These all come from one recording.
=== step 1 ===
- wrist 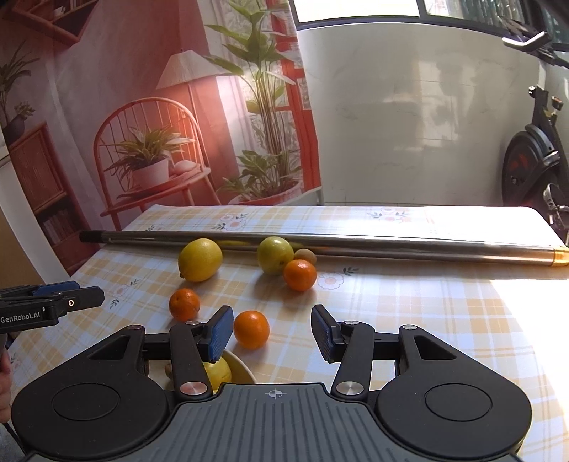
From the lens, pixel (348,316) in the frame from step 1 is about 263 mm away.
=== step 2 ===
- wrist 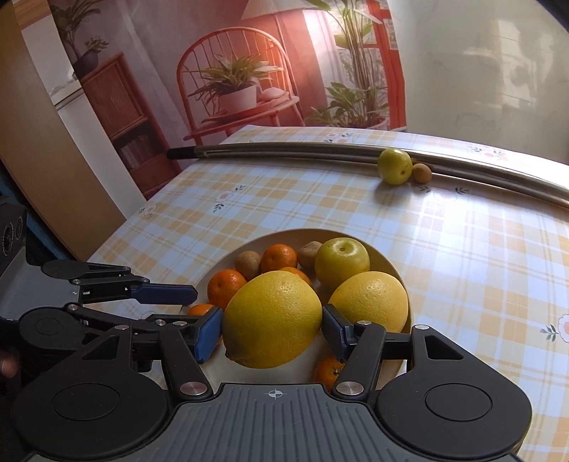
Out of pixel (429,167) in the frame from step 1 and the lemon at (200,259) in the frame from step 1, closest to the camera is the lemon at (200,259) in the frame from step 1.
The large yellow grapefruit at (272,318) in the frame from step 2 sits 121 mm from the camera.
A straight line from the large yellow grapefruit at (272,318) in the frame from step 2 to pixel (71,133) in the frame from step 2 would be 1267 mm long.
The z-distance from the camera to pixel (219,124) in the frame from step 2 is 923 mm.
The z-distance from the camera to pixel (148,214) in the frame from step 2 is 462 mm.
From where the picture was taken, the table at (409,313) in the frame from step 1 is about 245 mm away.
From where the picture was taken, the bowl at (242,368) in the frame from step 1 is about 206 mm away.
